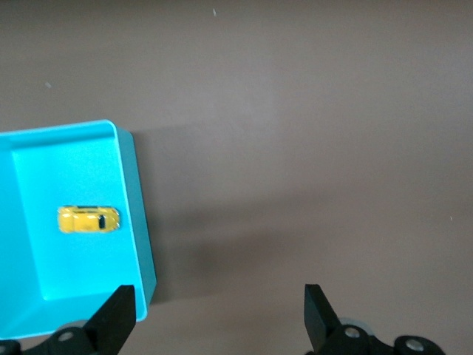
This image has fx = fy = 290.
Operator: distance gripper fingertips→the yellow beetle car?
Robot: Approximately 42.3 cm.
